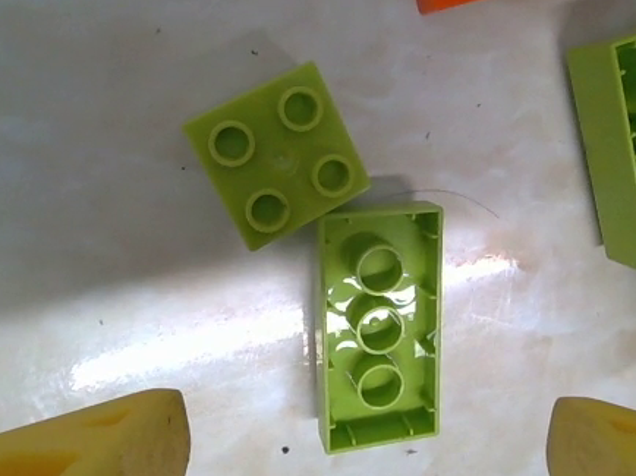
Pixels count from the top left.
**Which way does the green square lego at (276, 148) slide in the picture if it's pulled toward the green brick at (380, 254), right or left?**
right

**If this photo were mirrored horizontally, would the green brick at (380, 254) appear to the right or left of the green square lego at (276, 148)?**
left

